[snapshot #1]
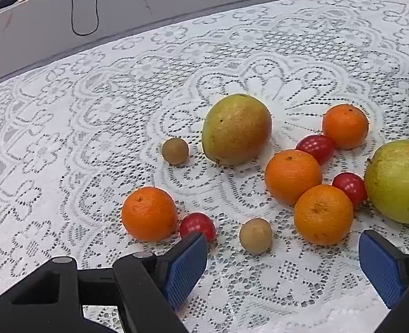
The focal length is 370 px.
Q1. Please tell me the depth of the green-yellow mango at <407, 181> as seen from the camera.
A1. I'd estimate 234 millimetres.

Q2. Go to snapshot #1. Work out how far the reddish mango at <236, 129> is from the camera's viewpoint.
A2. Its depth is about 317 millimetres.

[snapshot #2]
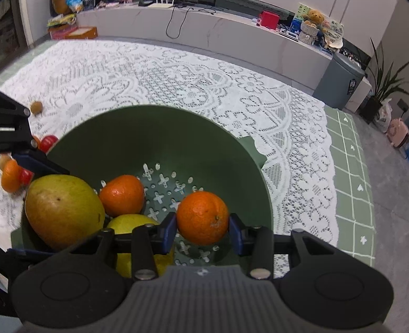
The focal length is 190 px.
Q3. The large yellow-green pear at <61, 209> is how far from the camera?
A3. It's 102 millimetres away.

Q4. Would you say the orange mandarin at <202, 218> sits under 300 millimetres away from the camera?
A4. Yes

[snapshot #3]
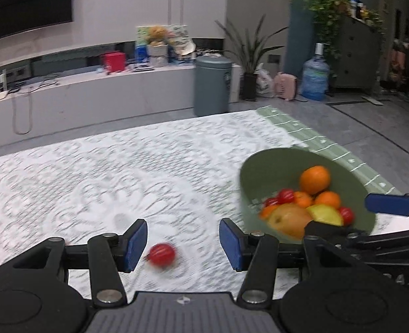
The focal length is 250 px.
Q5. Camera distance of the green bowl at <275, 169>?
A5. 380 millimetres.

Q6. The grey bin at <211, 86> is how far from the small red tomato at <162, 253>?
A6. I'd say 1424 millimetres.

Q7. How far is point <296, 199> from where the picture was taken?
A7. Close to 345 millimetres.

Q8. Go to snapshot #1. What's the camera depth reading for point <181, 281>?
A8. About 115 millimetres from the camera.

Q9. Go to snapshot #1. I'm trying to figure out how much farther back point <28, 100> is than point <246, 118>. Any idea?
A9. Estimated 223 millimetres.

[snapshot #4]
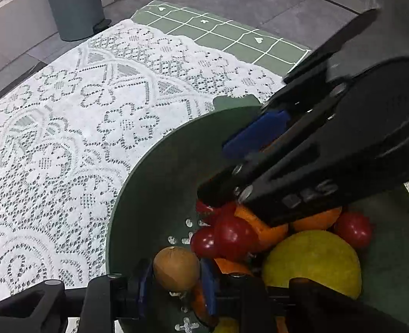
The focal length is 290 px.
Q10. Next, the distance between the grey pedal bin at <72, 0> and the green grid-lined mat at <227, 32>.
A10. Somewhere around 1047 millimetres.

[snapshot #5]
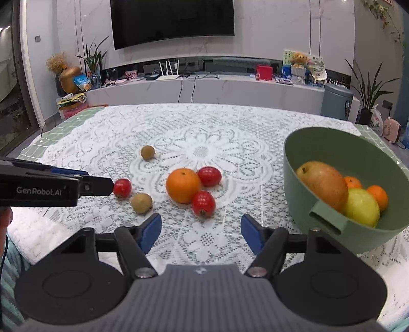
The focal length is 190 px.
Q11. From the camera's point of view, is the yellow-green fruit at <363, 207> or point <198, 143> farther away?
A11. I think point <198, 143>.

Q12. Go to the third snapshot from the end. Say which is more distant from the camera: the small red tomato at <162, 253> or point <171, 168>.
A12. Looks like point <171, 168>.

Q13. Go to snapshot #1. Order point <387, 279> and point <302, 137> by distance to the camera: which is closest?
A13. That would be point <387, 279>.

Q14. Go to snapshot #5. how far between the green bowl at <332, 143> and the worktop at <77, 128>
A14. My estimate is 688 millimetres.

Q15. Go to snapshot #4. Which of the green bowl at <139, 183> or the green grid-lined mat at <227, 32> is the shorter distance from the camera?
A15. The green bowl is closest.

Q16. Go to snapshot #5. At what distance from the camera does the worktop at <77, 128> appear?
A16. Its depth is about 528 millimetres.

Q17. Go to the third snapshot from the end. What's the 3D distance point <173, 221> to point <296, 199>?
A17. Approximately 182 millimetres.

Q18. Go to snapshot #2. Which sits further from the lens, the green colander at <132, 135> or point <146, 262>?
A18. The green colander at <132, 135> is the more distant one.

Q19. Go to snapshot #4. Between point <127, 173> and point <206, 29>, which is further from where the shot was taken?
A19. Point <206, 29> is farther.

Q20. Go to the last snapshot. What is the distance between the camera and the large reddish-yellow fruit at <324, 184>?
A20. Maybe 153 millimetres.

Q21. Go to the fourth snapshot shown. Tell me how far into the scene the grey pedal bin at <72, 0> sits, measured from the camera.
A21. It's about 1066 millimetres away.

